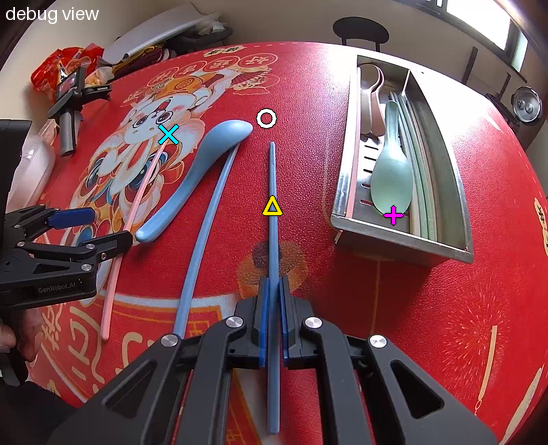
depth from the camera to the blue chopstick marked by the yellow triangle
15.6 cm

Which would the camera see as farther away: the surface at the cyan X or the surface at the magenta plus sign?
the surface at the cyan X

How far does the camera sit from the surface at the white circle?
20.6 cm

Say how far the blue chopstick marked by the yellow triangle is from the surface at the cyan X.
16.9 cm

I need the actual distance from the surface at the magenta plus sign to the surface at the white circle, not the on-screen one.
15.9 cm

